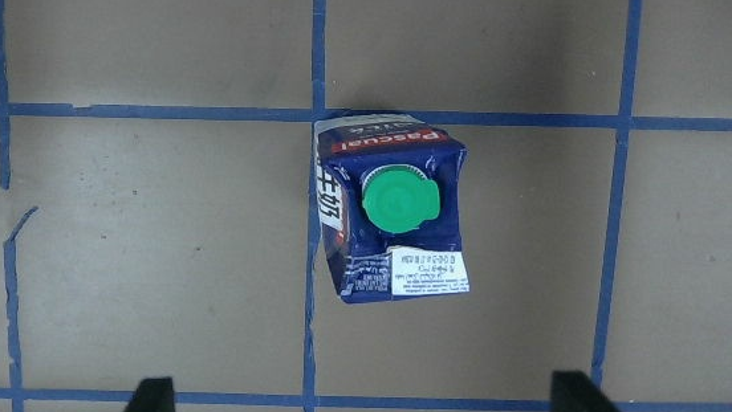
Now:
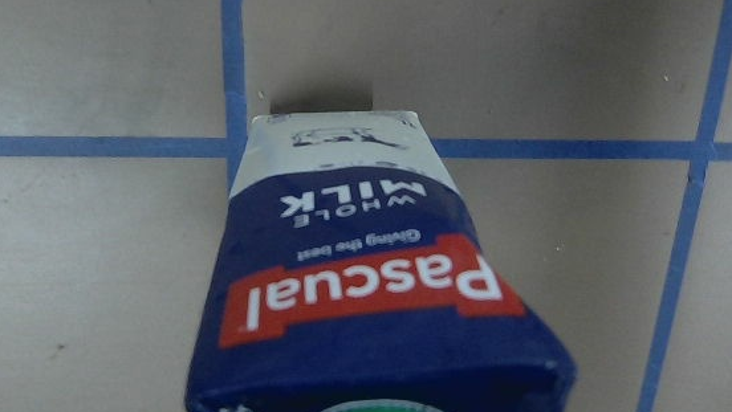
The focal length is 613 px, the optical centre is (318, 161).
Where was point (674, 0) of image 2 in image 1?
[593, 24]
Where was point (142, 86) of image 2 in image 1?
[263, 76]
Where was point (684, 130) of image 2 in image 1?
[610, 108]
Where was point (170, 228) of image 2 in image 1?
[274, 168]
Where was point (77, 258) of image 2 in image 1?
[214, 188]
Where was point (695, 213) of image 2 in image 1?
[624, 167]
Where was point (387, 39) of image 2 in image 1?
[412, 48]
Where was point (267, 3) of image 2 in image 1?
[339, 26]
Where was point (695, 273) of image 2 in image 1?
[630, 211]
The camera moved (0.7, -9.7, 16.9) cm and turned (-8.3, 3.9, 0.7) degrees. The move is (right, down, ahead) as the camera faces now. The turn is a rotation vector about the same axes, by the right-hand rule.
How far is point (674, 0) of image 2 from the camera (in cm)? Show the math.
Match in image 1: (593, 24)
Lens distortion: small
Without the rotation = (593, 24) rotated by (8.3, -3.9, -0.7) degrees = (553, -71)
Parallax in x = 553 − 674 = -121 px
Pixels from centre = 553 − 318 = 235 px
Depth = (focal length × move right − pixels from centre × move ahead) ÷ parallax = (613 × 0.7 − 235 × 16.9) ÷ (-121) = (429.1 − 3971.5) ÷ (-121) = -3542.4 ÷ (-121) = 29.3 cm
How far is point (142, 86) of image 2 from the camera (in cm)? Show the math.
Match in image 1: (263, 76)
Lens distortion: small
Without the rotation = (263, 76) rotated by (8.3, -3.9, -0.7) degrees = (216, -17)
Parallax in y = -17 − 86 = -103 px
Pixels from centre = -17 − 161 = -178 px
Depth = (focal length × move down − pixels from centre × move ahead) ÷ parallax = (613 × (-9.7) − (-178) × 16.9) ÷ (-103) = (-5946.1 − (-3008.2)) ÷ (-103) = -2937.9 ÷ (-103) = 28.5 cm
